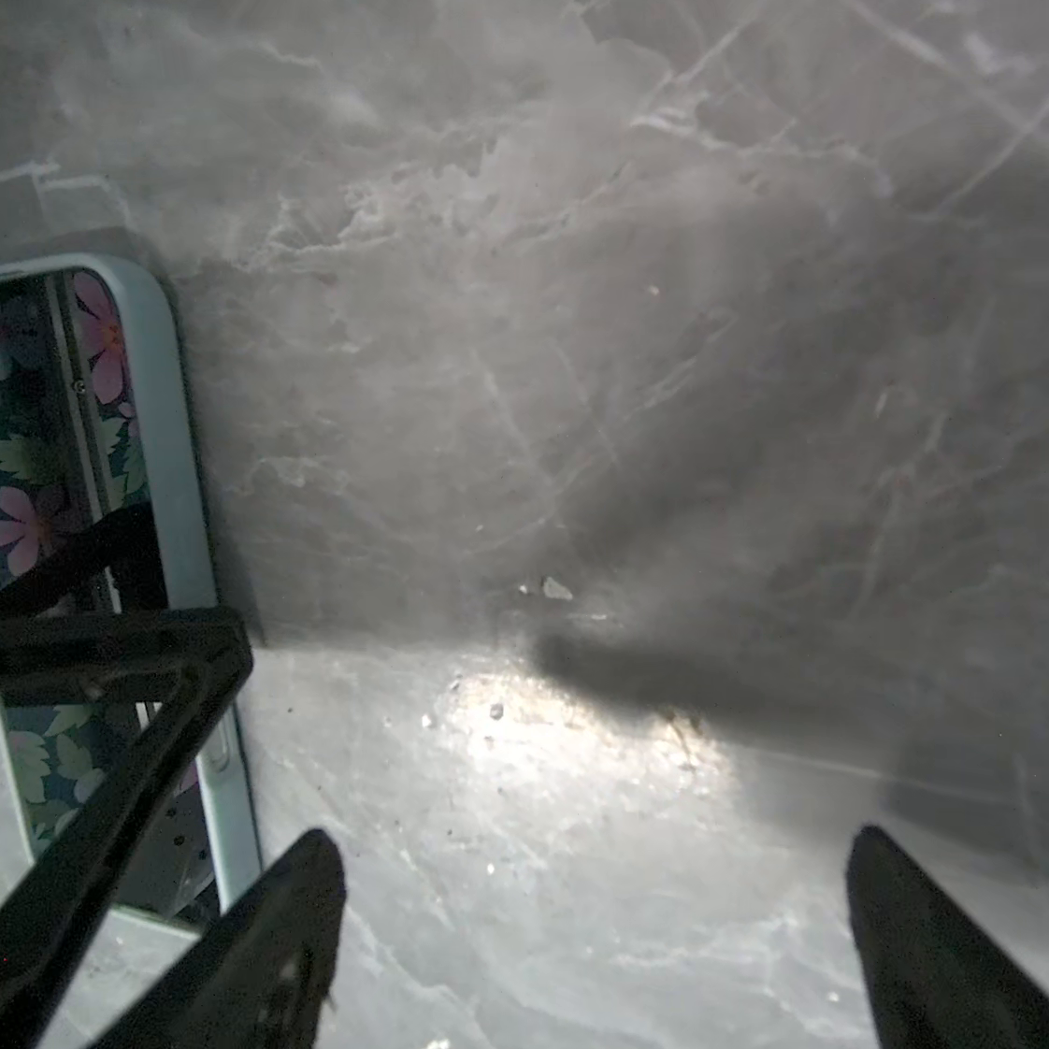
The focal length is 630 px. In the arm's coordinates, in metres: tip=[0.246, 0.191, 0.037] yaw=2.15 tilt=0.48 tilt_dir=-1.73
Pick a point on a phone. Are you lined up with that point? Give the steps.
Phone: at (37, 424)
Spot straight below the gripper: (628, 766)
Offset right in the picture ≈ -0.144 m
Offset up in the picture ≈ 0.059 m
Picture right, in the arm's axes = (cos(yaw), sin(yaw)) = (cos(2.15), sin(2.15)) = (-0.547, 0.837)
Picture up, in the arm's axes = (-sin(yaw), cos(yaw)) = (-0.837, -0.547)
Move = offset right × picture right + offset up × picture up = -0.144 × (-0.547, 0.837) + 0.059 × (-0.837, -0.547) = (0.029, -0.153) m
Goal = tip + move = (0.246, 0.191) + (0.029, -0.153) = (0.275, 0.038) m
Length of the move = √(0.029² + (-0.153)²) = 0.156 m
Lined up (within 0.02 m)? 0.156 ≥ 0.02, so no
